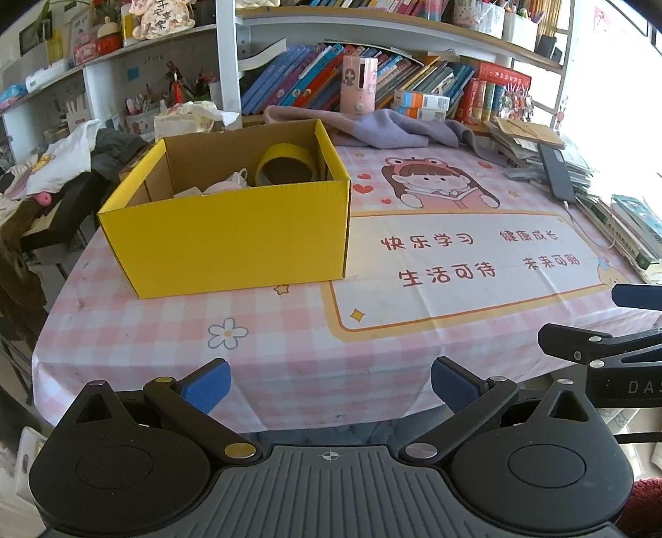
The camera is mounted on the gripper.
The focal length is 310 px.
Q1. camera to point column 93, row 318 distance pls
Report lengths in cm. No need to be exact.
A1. 28 cm

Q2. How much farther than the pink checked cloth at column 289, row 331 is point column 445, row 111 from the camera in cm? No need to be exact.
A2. 40 cm

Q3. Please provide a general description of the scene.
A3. The photo shows a cluttered study area with a desk covered by a pink and white checked cloth bearing a cartoon figure and red Chinese writing. An open yellow box containing a roll of tape stands on the desk, and shelves behind it hold many books and assorted containers. Dark gripper jaws with blue pads are visible in the foreground.

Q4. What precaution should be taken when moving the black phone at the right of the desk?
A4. Avoid pulling on the attached cable.

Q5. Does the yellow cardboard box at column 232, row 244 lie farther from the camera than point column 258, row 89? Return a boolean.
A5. false

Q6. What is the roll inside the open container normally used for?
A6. Sealing packages or sticking items together.

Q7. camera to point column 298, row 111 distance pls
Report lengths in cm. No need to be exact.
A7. 58 cm

